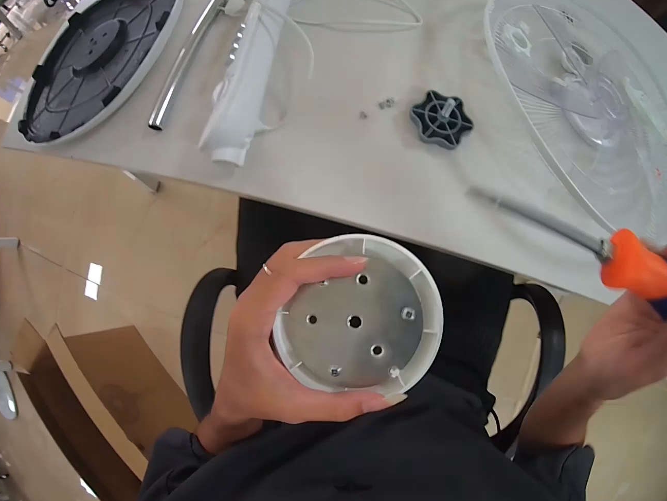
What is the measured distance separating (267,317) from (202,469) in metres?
0.182

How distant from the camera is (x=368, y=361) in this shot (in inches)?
7.23

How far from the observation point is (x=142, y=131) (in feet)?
1.231

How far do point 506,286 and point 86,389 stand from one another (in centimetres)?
100.5

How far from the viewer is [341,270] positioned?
7.11 inches

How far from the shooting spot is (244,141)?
1.055 ft

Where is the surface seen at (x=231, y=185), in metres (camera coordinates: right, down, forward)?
(-0.121, -0.078, 0.358)

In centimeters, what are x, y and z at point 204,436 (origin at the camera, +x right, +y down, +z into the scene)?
(-14.2, 20.6, 28.6)

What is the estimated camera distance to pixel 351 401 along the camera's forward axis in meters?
0.163

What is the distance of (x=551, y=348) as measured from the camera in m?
0.408

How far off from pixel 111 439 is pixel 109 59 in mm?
898

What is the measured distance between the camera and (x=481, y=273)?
1.471 ft

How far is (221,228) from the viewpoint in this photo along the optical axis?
3.832 feet

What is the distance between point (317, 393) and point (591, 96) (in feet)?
1.666

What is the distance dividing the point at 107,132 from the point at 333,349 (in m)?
0.482

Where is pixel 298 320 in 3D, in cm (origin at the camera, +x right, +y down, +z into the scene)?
(-2.2, 4.3, 19.4)

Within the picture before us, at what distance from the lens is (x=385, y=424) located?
298 mm
